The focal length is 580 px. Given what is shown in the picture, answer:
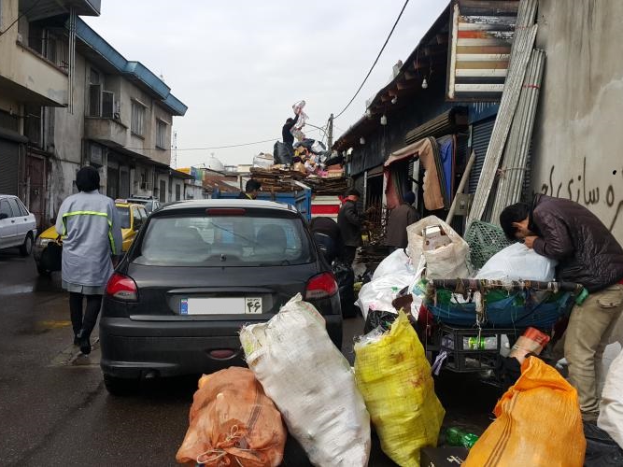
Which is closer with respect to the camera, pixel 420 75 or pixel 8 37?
pixel 420 75

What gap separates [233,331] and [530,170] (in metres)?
4.89

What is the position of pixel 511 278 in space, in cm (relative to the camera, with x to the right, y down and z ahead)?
(128, 29, 377)

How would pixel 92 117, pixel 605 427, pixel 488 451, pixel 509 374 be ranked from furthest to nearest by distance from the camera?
pixel 92 117
pixel 509 374
pixel 605 427
pixel 488 451

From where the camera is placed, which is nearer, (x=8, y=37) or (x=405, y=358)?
(x=405, y=358)

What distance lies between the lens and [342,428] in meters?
2.89

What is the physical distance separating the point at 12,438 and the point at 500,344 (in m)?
3.13

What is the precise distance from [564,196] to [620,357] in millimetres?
3379

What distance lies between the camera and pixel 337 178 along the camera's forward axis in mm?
14871

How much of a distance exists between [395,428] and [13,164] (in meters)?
19.4

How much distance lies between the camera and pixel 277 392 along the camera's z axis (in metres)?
2.93

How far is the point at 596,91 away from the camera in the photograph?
5.82 m

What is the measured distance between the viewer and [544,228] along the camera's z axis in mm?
3869

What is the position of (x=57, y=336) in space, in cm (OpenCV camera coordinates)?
(-276, 112, 628)

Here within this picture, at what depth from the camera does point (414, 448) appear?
3152 millimetres

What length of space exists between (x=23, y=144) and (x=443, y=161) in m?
15.7

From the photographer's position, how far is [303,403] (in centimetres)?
291

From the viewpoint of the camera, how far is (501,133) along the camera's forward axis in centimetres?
712

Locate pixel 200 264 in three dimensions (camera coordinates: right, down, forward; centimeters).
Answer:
(-78, 22, 407)

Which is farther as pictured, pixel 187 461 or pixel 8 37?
pixel 8 37

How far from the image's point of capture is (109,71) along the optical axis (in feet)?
85.7

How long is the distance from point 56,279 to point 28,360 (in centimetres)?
594

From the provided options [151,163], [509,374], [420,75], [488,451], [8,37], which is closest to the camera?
[488,451]
